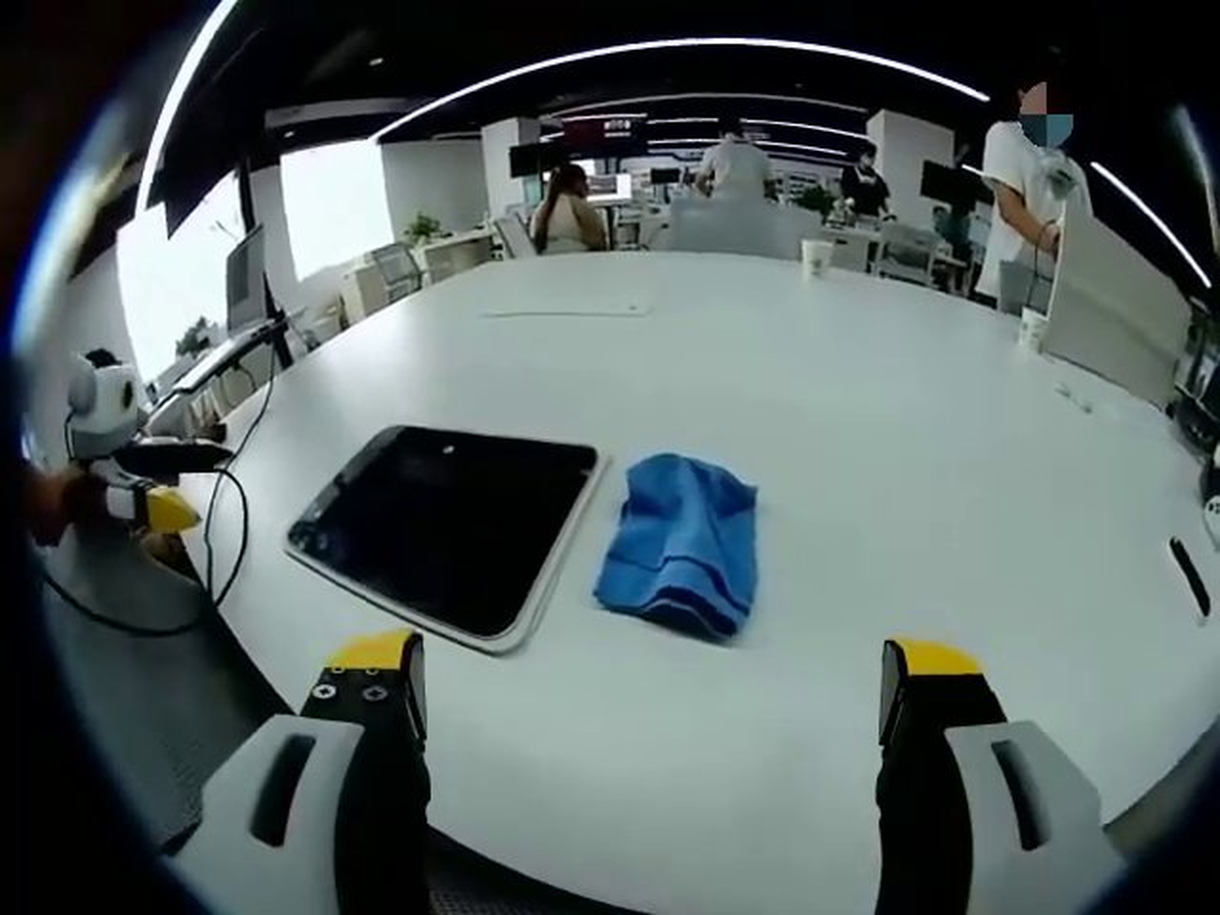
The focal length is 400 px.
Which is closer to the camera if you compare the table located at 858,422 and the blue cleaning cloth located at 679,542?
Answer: blue cleaning cloth
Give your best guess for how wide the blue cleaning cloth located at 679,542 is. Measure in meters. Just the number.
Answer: 0.080
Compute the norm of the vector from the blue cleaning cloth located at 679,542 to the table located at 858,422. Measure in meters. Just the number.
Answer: 0.216
